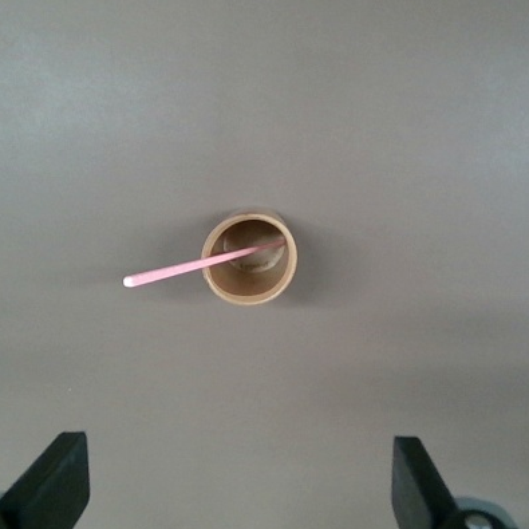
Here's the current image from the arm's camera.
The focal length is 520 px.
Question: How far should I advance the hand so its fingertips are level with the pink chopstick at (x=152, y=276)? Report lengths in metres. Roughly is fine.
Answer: 0.22 m

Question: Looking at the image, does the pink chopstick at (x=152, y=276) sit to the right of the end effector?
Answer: no

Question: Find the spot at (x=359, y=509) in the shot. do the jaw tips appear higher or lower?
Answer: higher

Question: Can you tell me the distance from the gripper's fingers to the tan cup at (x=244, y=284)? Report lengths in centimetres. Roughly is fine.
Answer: 35 cm

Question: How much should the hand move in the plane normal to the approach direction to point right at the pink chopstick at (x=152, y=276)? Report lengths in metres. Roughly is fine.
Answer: left 0.08 m / up 0.02 m

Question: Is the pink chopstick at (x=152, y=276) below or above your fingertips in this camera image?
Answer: above

